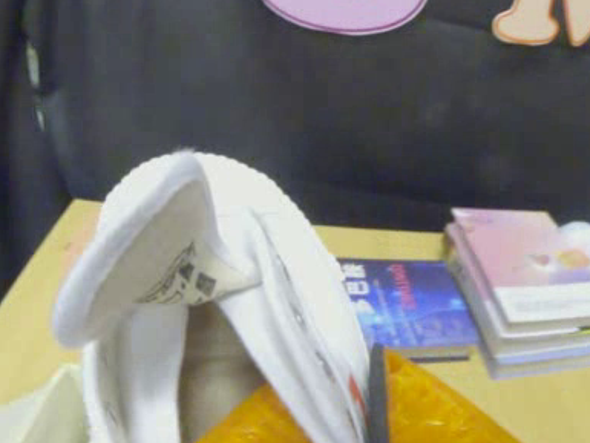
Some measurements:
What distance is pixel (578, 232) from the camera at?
Pixel (578, 232) sits about 0.634m away.
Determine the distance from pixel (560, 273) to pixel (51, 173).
Looks like 0.791m.
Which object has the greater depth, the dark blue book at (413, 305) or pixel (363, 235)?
Pixel (363, 235), by depth.
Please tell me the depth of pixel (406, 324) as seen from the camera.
The camera is 0.538m from pixel (406, 324).
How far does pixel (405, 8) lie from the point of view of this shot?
0.671m.
